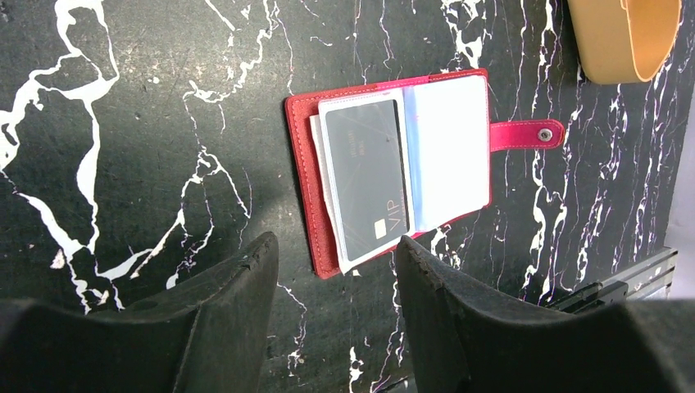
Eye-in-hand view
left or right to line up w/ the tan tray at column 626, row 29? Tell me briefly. Hmm, right.
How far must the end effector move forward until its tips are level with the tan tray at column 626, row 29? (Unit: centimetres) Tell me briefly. About 19.5 centimetres along the axis.
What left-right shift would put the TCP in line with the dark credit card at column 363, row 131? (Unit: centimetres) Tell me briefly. About 1.5 centimetres to the right, I think.
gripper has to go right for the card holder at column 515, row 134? Yes.
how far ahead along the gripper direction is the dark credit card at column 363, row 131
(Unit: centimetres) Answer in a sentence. I'd say 7.4 centimetres.
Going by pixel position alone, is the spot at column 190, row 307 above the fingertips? No.
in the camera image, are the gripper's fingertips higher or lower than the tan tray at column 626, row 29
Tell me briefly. In the camera image, the gripper's fingertips appear lower than the tan tray at column 626, row 29.
